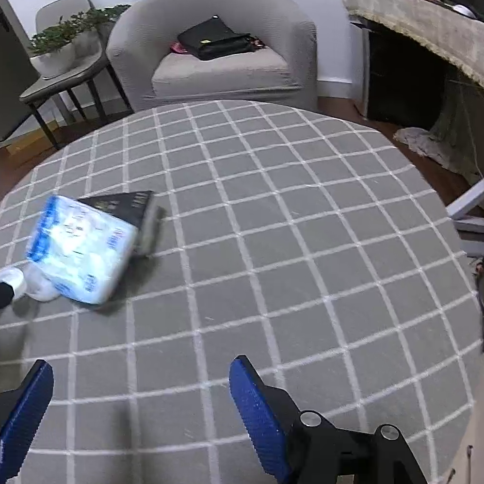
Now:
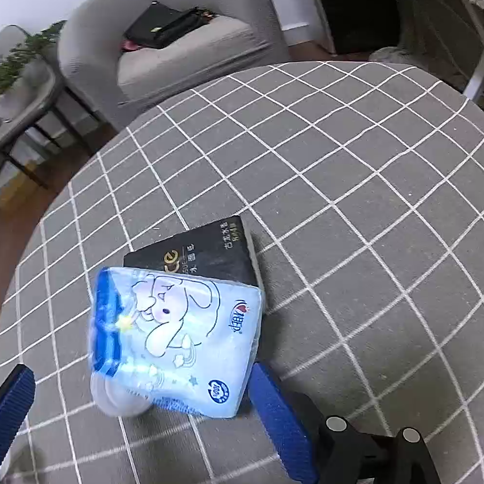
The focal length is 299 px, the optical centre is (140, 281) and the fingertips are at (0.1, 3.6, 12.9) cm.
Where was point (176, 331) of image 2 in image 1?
[81, 242]
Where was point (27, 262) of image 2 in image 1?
[15, 193]
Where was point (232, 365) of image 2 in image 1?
[102, 267]
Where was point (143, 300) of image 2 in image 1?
[69, 219]
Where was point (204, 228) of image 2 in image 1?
[129, 193]
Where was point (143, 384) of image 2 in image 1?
[52, 272]
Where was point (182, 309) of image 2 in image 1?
[88, 228]
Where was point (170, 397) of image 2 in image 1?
[64, 284]
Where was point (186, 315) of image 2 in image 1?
[89, 233]
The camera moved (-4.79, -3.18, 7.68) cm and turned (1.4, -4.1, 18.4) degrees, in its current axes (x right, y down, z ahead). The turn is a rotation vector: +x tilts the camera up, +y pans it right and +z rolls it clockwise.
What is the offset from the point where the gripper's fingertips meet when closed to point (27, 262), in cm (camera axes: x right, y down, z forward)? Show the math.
In image 1: (15, 193)
Lens distortion: too large to triangulate
Estimated depth ≈ 28.0 cm
Right of the camera ≈ -11.2 cm
Down from the camera ≈ -1.9 cm
Offset = (right, down, depth) - fingertips = (-11.2, -1.9, 28.0) - (0.1, 3.6, 12.9) = (-11.3, -5.5, 15.1) cm
Is that point where the fingertips would close? no
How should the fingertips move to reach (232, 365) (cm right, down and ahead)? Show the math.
In image 1: (102, 267)
Lens distortion: small
Without the rotation = (102, 267) rotated by (-1.4, 4.1, -18.4) degrees = (122, 283)
Shift in x = 122 - 232 = -110 px
Pixels from centre = 122 - 140 = -18 px
Depth = (focal length * move right - pixels from centre * move ahead) / shift = (299 * (-4.79) - (-18) * 7.68) / (-110) = (-1432.21 - (-138.24)) / (-110) = -1293.97 / (-110) = 11.8 cm
Right of the camera ≈ 3.8 cm
Down from the camera ≈ 3.5 cm
Offset = (right, down, depth) - fingertips = (3.8, 3.5, 11.8) - (0.1, 3.6, 12.9) = (3.7, -0.1, -1.1) cm
Is that point where the fingertips would close? maybe
